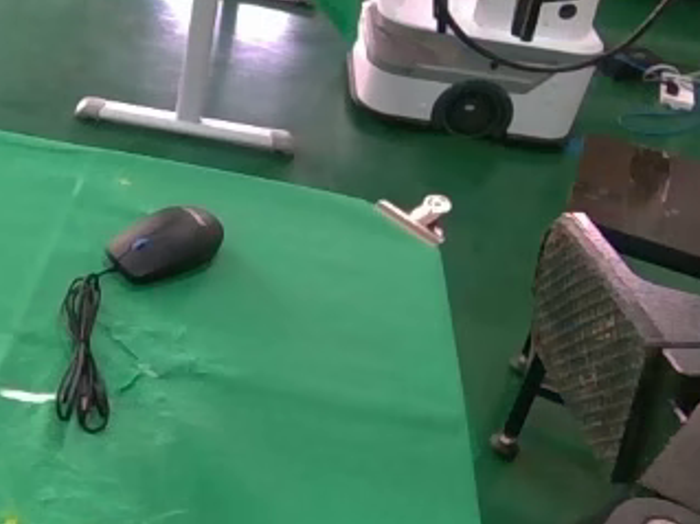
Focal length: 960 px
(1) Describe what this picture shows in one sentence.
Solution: A black wired computer mouse rests on a table covered in green cloth, with a metal clip at the cloth's corner and a chair and a white wheeled machine on the green floor beyond.
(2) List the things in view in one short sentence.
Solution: In view are a mouse with a bundled cable, a green cloth, a metal clip, a chair, a white wheeled machine and a white table leg.
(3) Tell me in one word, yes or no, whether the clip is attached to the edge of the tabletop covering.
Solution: Yes
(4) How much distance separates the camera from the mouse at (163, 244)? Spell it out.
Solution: seventy-eight centimetres
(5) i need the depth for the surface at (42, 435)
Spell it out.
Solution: sixty-three centimetres
